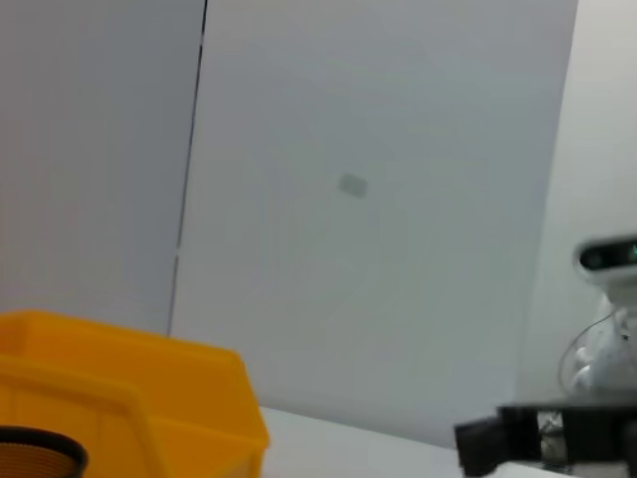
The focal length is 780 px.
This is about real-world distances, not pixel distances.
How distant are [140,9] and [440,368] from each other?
1.550ft

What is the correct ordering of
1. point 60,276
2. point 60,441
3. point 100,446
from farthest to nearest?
point 60,276 > point 100,446 > point 60,441

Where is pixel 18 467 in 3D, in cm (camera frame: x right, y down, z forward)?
(-15.1, 11.5, 39.1)

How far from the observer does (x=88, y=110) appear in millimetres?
701

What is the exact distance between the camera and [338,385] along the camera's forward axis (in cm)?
85.5

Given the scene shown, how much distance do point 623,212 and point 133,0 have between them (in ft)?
7.20

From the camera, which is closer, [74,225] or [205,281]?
[74,225]

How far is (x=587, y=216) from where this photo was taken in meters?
2.62

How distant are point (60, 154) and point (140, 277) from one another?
196 mm

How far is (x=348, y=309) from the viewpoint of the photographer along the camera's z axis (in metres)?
0.85

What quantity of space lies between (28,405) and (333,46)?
0.52 meters

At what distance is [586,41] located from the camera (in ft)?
8.65

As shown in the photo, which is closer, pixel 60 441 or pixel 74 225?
pixel 60 441

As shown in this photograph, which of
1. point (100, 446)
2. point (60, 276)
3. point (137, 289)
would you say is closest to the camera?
point (100, 446)

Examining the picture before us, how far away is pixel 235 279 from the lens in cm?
88.0

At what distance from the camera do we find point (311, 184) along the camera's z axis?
85.4cm

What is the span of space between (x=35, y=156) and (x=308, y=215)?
310mm

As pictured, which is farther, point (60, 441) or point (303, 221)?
point (303, 221)

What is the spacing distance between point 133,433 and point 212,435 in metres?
0.13

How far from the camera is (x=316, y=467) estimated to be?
0.70m

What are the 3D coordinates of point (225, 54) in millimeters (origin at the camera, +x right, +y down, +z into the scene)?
(-103, -205, 875)

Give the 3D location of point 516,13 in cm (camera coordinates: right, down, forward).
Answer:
(19.8, -22.6, 79.5)

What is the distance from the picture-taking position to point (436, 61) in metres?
0.82
